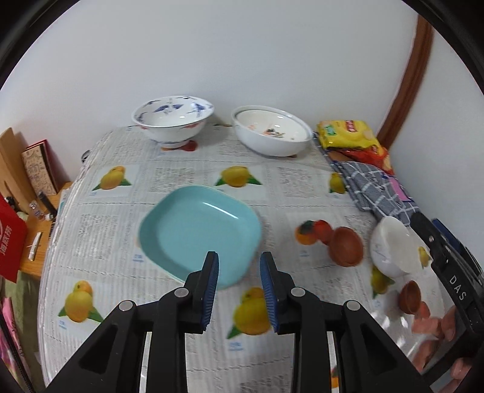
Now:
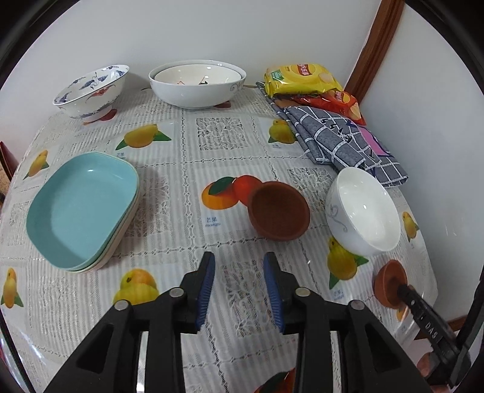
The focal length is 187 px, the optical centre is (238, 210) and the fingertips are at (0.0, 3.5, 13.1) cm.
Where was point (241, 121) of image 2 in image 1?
[309, 174]
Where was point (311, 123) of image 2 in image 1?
[361, 179]
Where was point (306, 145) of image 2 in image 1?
[355, 196]
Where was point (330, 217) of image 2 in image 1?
[374, 252]
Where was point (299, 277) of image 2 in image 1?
[356, 292]
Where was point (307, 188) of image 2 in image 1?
[357, 230]
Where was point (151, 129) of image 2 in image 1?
[244, 172]
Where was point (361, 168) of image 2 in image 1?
[394, 217]
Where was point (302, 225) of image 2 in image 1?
[360, 257]
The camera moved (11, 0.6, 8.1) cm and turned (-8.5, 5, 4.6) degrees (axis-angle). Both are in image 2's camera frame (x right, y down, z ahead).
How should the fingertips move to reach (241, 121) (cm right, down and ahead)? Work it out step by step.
Same point in image 1: (309, 174)
Lens distortion: too large to triangulate
Estimated depth ≈ 30.0 cm
Right of the camera ≈ 0.4 cm
Down from the camera ≈ -15.5 cm
Offset = (right, down, depth) - fingertips = (0.4, -15.5, 30.0) - (0.0, 3.5, 13.1) = (0.4, -19.0, 16.9) cm
Between the fingers? no
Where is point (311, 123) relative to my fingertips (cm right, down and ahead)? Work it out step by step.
Same point in image 1: (361, 179)
Lens distortion: too large to triangulate
Estimated depth ≈ 27.2 cm
Right of the camera ≈ 12.2 cm
Down from the camera ≈ -14.7 cm
Offset = (right, down, depth) - fingertips = (12.2, -14.7, 27.2) - (0.0, 3.5, 13.1) = (12.2, -18.2, 14.1) cm
Between the fingers? no
